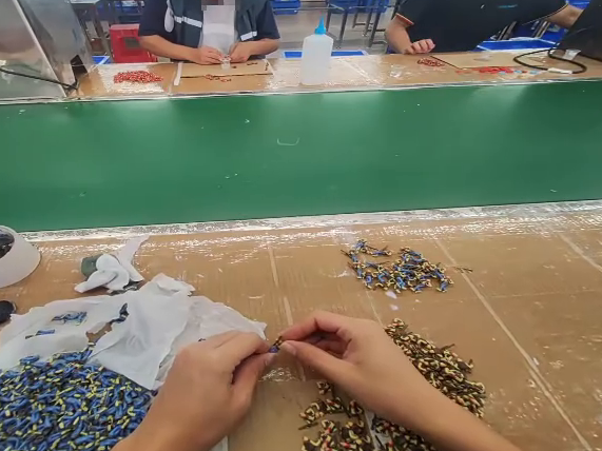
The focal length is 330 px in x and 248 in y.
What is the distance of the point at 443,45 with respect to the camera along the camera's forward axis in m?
1.437

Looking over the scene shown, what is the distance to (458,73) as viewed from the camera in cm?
109.1

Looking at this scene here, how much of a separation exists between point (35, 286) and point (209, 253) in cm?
21.5

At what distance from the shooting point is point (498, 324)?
0.407 m

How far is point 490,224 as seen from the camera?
0.532 m

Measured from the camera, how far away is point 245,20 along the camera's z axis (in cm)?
107.4

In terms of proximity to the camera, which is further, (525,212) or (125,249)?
(525,212)

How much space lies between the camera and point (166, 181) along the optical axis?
1115 mm

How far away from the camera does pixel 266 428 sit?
0.294 meters

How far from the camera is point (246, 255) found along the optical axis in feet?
1.413

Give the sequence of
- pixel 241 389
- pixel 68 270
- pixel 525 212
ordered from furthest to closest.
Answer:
pixel 525 212 > pixel 68 270 > pixel 241 389

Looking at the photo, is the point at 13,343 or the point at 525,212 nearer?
the point at 13,343

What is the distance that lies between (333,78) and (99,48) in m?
3.562

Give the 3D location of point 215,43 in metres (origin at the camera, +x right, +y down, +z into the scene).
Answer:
(-0.309, -0.878, 1.112)

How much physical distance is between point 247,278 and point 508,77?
1.174 meters

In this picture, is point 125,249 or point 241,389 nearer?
point 241,389

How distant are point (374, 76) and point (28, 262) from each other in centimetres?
109.3

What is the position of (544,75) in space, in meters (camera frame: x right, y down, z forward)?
(0.725, -0.610, 1.108)

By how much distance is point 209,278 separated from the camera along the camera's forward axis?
0.400 metres

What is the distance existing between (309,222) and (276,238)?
64 millimetres

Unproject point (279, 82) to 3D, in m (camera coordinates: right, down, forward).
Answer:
(-0.067, -0.569, 0.962)

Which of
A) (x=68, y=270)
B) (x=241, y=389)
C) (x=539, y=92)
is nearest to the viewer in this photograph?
(x=241, y=389)

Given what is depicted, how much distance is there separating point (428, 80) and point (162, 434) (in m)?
1.206
